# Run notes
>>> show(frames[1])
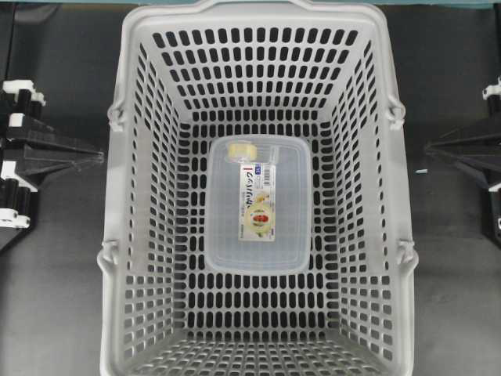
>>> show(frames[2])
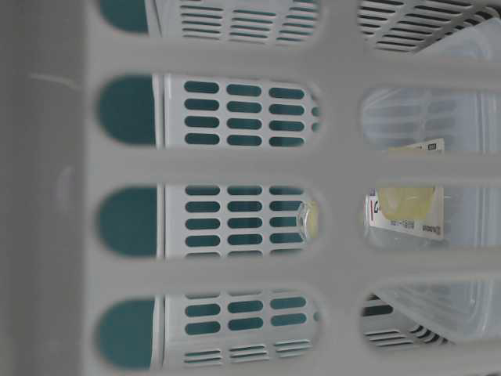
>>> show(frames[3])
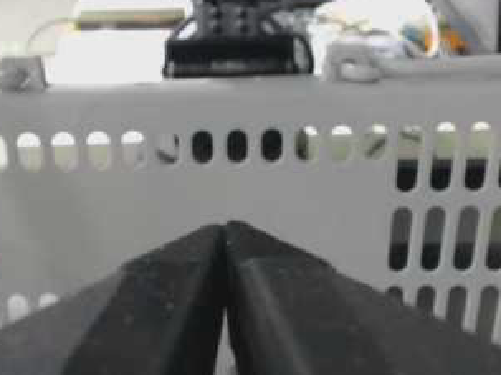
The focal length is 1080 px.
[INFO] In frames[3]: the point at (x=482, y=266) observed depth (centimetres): 43.9
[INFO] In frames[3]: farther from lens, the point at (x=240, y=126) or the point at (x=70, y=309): point at (x=240, y=126)
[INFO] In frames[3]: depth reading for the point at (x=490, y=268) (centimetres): 43.2
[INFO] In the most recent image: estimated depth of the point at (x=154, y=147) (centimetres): 41.0
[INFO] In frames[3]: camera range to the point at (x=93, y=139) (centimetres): 41.5
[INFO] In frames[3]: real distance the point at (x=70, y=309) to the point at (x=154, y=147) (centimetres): 30.2
